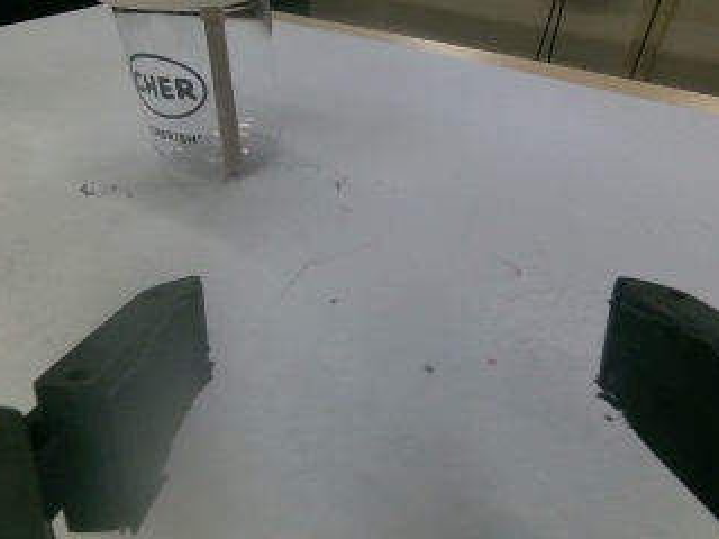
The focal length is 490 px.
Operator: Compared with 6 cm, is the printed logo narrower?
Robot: yes
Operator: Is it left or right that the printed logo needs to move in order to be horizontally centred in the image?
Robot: right
